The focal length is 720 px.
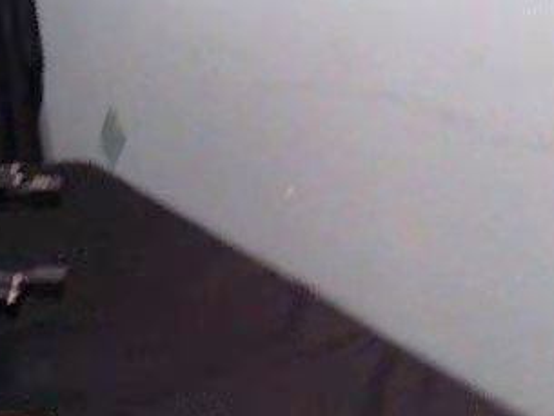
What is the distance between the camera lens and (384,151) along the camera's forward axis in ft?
1.723

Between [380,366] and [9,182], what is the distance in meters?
0.280

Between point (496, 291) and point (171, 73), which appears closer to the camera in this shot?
point (496, 291)

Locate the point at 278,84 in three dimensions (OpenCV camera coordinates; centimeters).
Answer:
(0.1, -10.2, 60.2)

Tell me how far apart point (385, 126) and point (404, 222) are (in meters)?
0.070

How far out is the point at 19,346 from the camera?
528 mm

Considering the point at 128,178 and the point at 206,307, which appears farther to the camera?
the point at 128,178

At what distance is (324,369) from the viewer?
0.505 m

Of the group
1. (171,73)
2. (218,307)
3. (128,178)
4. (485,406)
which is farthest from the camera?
(128,178)

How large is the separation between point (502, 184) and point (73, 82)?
0.645 m

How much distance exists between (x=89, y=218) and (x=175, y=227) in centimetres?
9.8

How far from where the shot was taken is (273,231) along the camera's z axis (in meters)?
0.652

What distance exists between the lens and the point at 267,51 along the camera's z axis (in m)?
0.603

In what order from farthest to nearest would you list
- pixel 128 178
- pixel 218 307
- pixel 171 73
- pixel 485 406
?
1. pixel 128 178
2. pixel 171 73
3. pixel 218 307
4. pixel 485 406

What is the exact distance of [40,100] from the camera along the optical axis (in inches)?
40.61

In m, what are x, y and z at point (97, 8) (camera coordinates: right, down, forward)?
(-0.209, -0.232, 0.831)

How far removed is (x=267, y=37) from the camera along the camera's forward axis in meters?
0.600

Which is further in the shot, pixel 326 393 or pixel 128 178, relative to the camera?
pixel 128 178

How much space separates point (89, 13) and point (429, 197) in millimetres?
525

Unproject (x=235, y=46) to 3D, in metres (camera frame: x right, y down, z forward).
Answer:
(-0.037, -0.142, 0.637)

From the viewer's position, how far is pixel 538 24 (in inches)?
16.19

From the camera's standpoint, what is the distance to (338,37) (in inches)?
21.06

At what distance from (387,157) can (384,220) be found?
0.049 m
